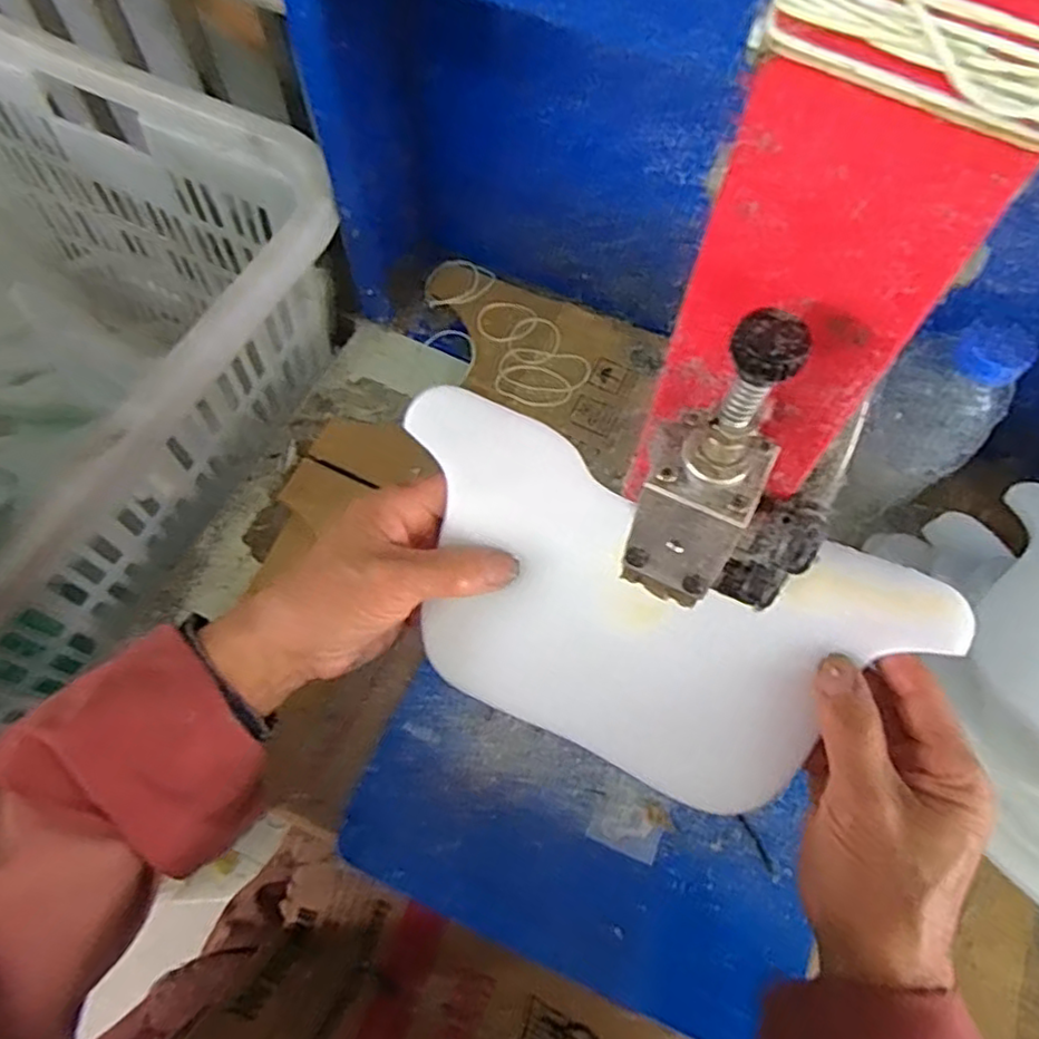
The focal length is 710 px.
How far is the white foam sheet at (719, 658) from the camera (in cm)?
33.5
